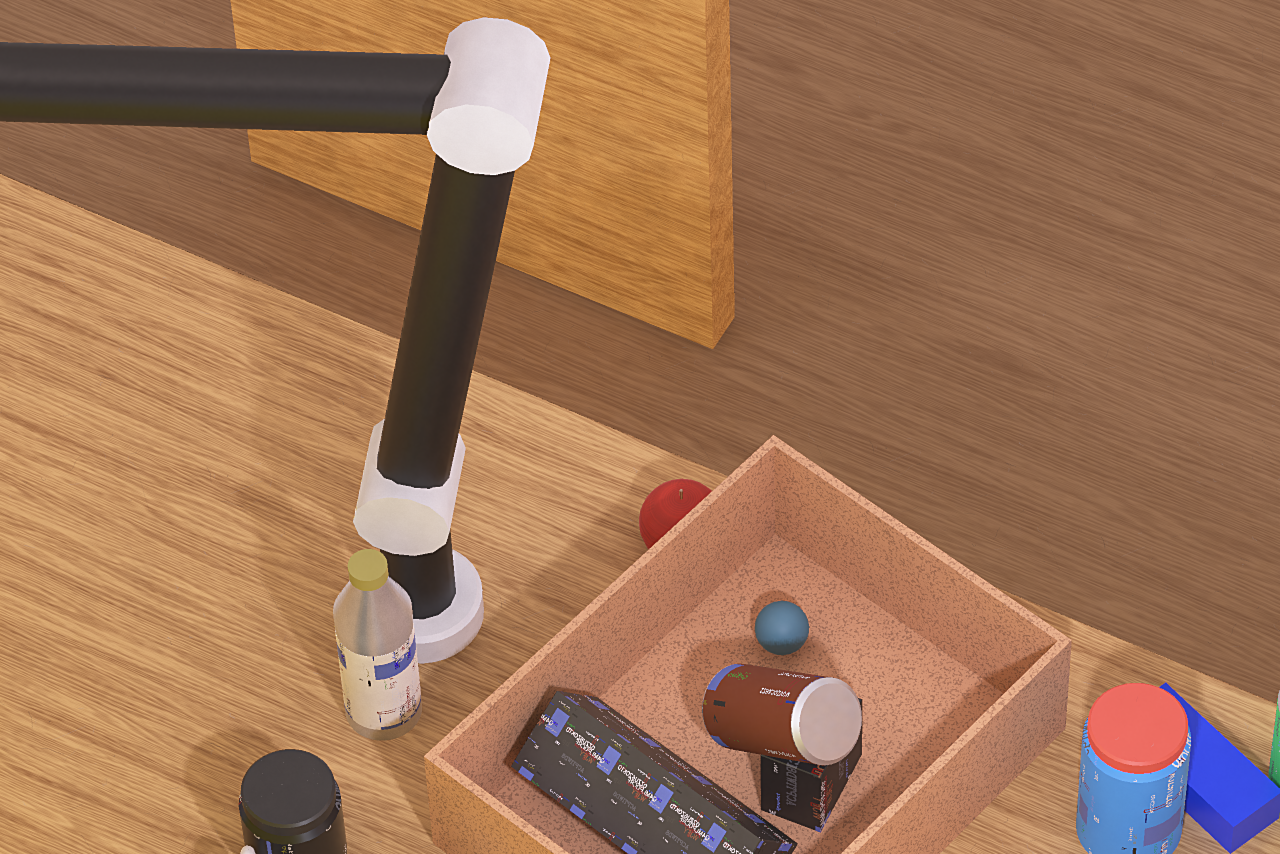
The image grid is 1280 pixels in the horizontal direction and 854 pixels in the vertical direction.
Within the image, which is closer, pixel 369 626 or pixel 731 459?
pixel 369 626

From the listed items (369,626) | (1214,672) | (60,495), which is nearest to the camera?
(369,626)

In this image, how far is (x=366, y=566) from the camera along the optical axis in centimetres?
397.4

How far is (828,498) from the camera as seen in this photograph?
4.116 m

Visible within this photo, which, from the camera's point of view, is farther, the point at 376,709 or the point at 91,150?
the point at 91,150

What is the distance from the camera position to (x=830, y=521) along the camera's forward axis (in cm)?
413.8

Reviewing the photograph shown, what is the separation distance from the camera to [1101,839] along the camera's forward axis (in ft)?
13.096

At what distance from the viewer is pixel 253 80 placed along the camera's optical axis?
12.044 feet

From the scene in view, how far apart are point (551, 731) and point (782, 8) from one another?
1899 mm

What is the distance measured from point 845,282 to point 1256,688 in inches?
25.77

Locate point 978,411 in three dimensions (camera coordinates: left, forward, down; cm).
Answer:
(-34.8, 542.1, -1.6)

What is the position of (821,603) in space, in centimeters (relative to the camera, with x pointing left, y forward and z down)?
(-14.4, 417.4, 14.0)

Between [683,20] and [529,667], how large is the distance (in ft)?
4.048

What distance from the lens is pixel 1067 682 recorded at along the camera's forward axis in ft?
13.277

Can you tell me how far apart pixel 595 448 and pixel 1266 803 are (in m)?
0.638

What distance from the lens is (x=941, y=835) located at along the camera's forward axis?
4014 mm

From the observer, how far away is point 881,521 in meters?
4.080
